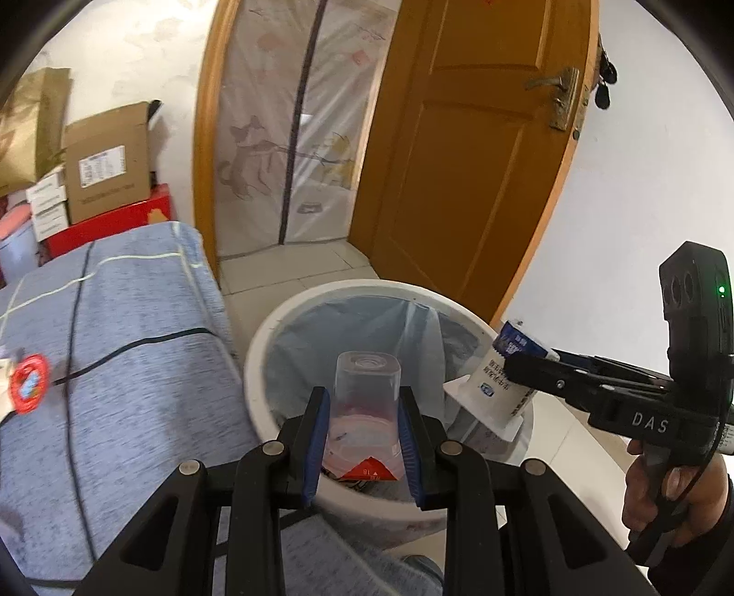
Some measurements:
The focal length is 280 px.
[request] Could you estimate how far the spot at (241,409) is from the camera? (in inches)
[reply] 7
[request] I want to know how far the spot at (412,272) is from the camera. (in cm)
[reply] 107
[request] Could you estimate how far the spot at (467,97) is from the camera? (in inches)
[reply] 25
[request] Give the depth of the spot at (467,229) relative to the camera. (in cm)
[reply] 75
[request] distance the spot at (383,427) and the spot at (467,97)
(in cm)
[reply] 94
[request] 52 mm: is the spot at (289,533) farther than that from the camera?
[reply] Yes.
